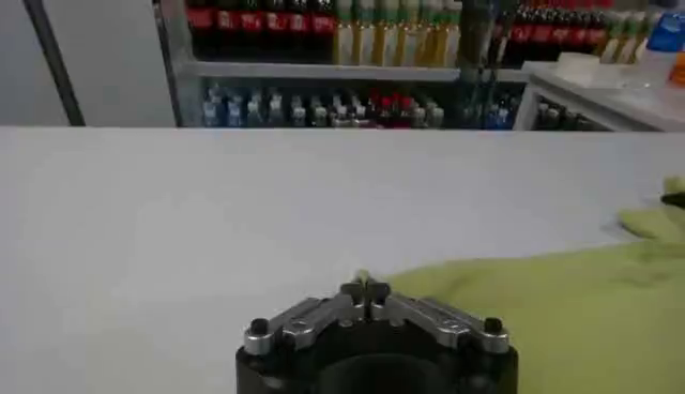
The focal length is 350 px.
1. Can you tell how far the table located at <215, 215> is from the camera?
I'd say 12.4 inches.
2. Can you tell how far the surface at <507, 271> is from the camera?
I'd say 10.5 inches.
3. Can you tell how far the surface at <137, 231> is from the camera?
I'd say 11.4 inches.
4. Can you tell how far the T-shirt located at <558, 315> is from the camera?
I'd say 9.3 inches.
